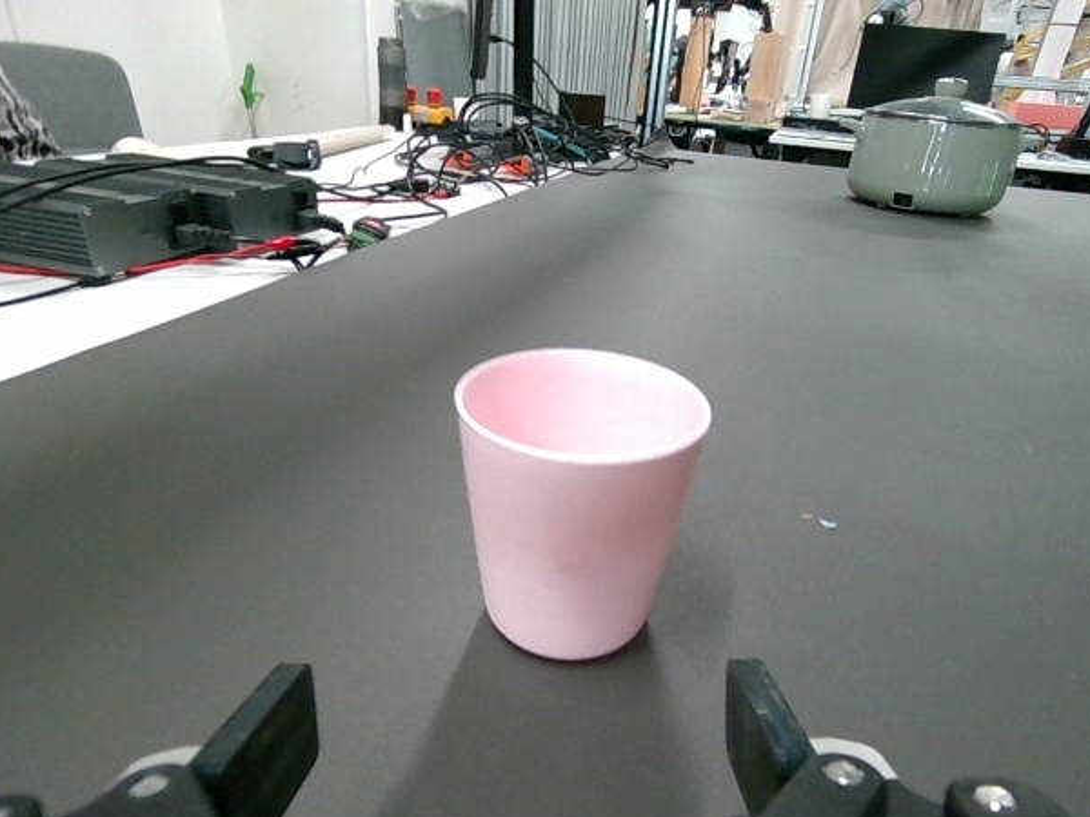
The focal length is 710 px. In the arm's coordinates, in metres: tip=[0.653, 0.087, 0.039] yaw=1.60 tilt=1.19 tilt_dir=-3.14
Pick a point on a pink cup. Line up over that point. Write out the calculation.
Pink cup: at (582, 440)
Where the gripper would land: (523, 813)
Error right in the image ≈ 0.015 m
Error up in the image ≈ 0.105 m
Image right, in the arm's axes = (cos(yaw), sin(yaw)) = (cos(1.60), sin(1.60)) = (-0.029, 1.000)
Image up, in the arm's axes = (-sin(yaw), cos(yaw)) = (-1.000, -0.029)
Move = error right × image right + error up × image up = 0.015 × (-0.029, 1.000) + 0.105 × (-1.000, -0.029) = (-0.105, 0.012) m
Goal = tip + move = (0.653, 0.087) + (-0.105, 0.012) = (0.548, 0.099) m
Length of the move = √((-0.105)² + 0.012²) = 0.106 m
Lined up before moving (within 0.02 m)? 0.106 ≥ 0.02, so no
